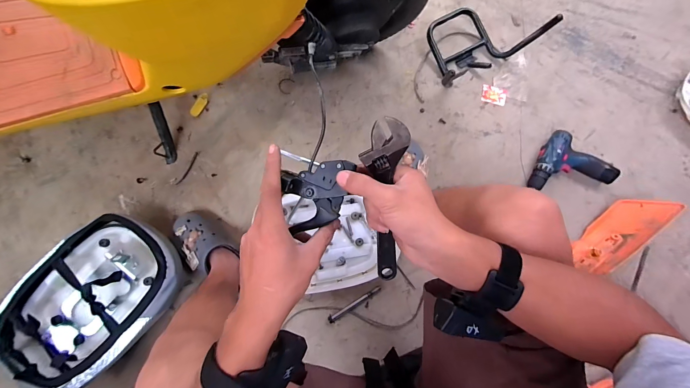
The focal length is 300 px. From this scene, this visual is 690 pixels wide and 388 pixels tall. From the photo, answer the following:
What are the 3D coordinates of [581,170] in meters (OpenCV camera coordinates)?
(0.623, -0.063, 0.784)

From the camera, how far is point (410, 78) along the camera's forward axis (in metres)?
0.863

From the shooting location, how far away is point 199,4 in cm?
34.4

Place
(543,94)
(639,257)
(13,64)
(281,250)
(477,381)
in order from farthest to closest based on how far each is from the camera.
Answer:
(543,94) > (639,257) > (13,64) > (477,381) > (281,250)

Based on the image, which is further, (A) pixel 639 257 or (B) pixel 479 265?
(A) pixel 639 257

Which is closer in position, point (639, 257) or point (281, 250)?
point (281, 250)

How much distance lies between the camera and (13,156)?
74.2 centimetres

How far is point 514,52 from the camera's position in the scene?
2.771ft

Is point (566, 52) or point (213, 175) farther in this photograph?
point (566, 52)

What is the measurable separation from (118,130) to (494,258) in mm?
946

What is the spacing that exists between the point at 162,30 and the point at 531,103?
90.0 cm

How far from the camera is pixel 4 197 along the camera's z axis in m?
0.712

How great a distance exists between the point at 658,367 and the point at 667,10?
4.014 ft

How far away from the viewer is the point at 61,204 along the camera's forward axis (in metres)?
0.742

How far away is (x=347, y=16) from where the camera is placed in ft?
2.137

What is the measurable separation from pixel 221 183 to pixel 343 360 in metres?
0.530

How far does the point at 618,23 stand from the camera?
911 mm

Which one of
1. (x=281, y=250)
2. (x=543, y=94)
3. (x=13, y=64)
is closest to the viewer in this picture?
(x=281, y=250)

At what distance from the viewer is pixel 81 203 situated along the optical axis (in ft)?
2.446

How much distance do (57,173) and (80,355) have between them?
1.496 feet

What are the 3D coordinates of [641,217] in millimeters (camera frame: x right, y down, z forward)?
(732, 58, 736)

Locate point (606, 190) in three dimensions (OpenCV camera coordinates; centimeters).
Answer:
(70.2, -1.0, 80.0)

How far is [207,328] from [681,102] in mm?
1276
